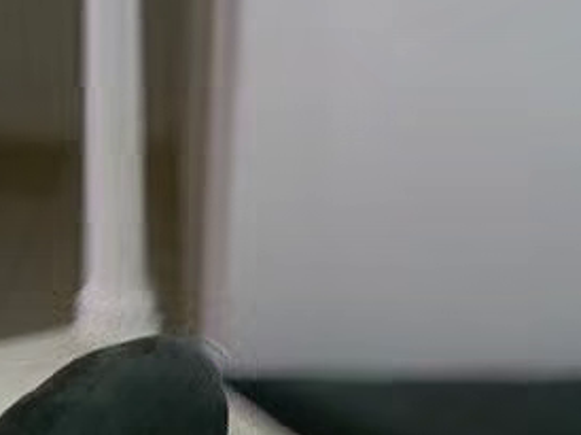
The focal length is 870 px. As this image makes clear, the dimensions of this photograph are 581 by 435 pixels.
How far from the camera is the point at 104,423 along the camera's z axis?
75 millimetres

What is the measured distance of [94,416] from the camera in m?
0.075

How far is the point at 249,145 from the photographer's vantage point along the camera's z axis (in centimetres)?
57.2

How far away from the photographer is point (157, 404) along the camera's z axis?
8.3 centimetres

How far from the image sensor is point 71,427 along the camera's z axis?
0.073 m

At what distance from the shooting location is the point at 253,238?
58.8 cm
